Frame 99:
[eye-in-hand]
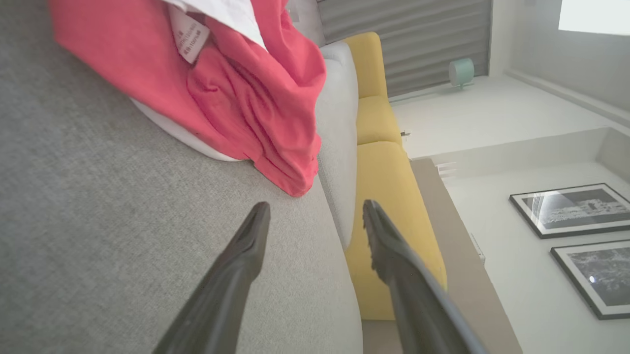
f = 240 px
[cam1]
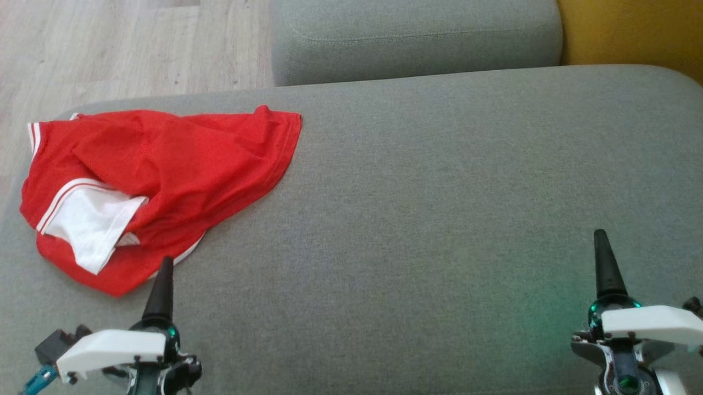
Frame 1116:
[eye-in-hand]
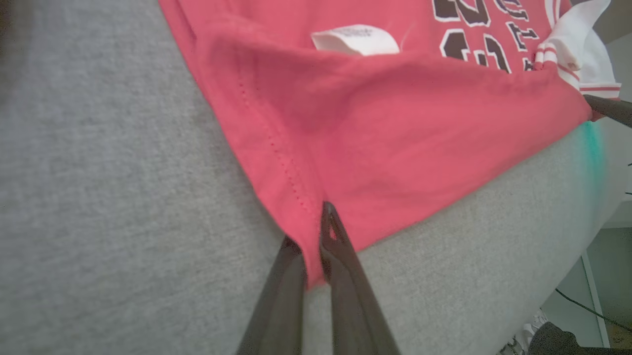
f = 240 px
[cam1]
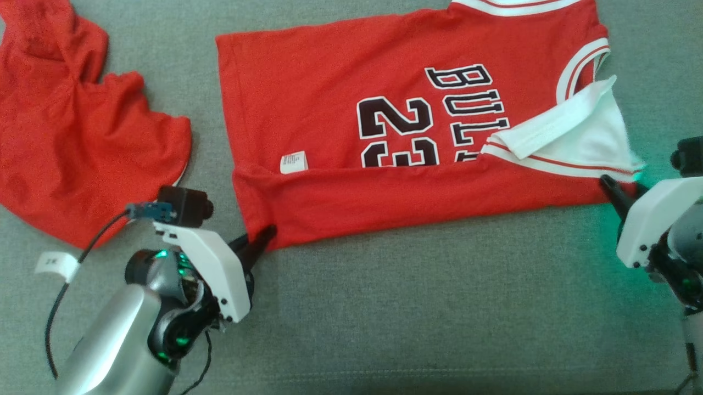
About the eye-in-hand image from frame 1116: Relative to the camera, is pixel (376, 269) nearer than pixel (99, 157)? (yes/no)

No

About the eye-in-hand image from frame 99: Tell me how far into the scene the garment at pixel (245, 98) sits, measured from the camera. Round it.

17 cm

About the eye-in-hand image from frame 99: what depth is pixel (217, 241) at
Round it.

17 cm

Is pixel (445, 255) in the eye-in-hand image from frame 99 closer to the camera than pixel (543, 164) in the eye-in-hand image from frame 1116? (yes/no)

No

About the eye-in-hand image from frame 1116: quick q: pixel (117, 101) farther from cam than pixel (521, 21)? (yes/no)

No

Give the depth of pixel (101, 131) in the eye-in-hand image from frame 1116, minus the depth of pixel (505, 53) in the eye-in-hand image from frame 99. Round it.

-297 cm

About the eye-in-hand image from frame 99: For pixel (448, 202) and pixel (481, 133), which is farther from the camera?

Pixel (481, 133)

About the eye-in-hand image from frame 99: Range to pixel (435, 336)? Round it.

5 cm

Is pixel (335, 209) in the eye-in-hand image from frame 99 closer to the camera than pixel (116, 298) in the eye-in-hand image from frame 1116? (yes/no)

No

